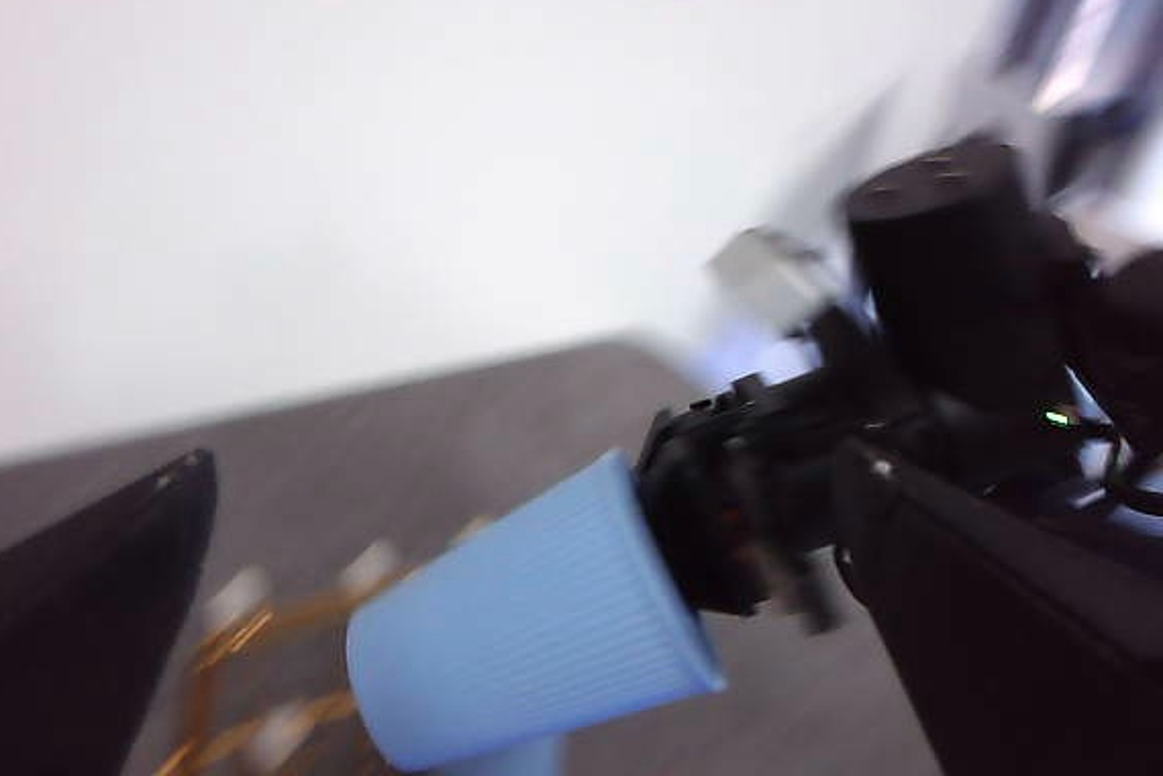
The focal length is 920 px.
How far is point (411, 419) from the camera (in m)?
0.994
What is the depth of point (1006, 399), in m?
0.301
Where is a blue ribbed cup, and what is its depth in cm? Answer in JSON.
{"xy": [553, 623], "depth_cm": 30.7}
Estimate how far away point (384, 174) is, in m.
0.900
